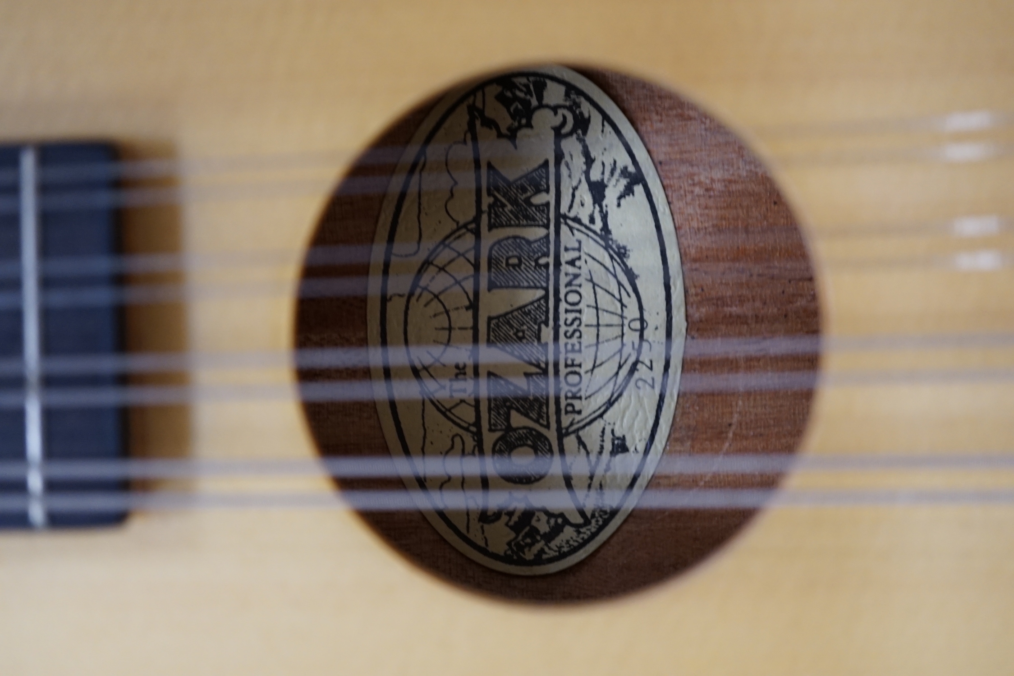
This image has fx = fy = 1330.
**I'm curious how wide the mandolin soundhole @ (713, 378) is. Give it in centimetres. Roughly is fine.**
Roughly 5 centimetres

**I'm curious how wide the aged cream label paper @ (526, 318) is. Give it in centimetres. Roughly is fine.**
Roughly 3 centimetres

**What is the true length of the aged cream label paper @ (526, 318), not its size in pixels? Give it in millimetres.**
Roughly 55 millimetres

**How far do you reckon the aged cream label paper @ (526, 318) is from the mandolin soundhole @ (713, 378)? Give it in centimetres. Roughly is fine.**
Roughly 2 centimetres

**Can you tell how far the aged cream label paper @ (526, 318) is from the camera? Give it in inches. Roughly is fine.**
Roughly 6 inches

